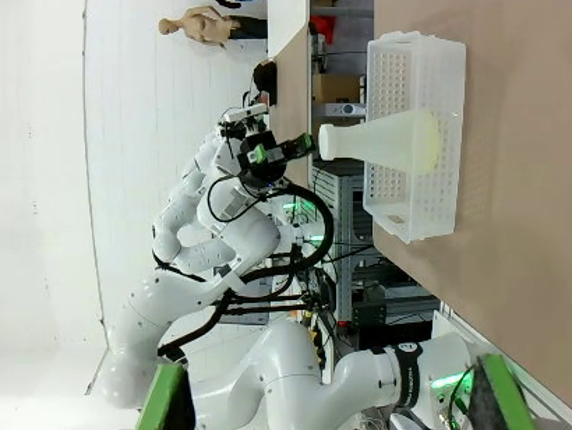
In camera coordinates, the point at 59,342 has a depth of 5.085 meters.
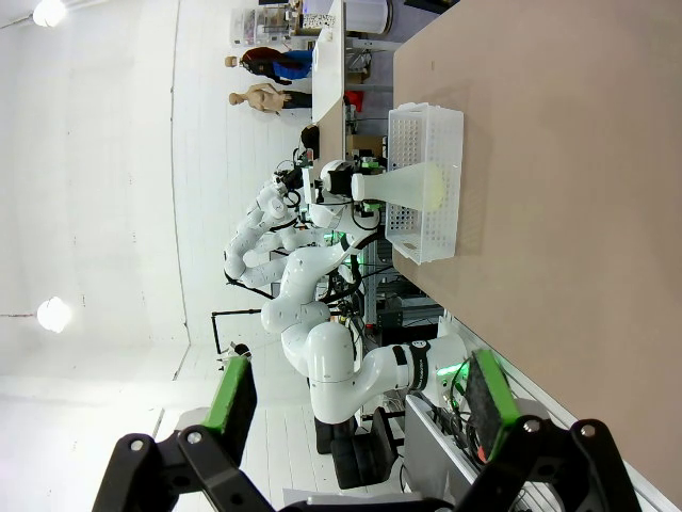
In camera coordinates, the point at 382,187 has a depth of 0.746 meters.
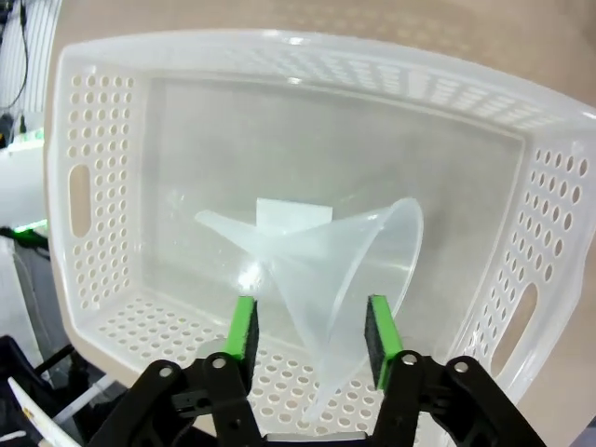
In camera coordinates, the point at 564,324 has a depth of 0.112 meters.
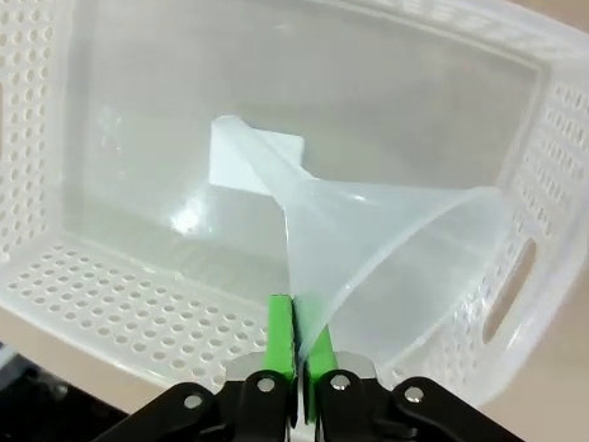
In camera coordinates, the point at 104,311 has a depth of 0.255 meters.
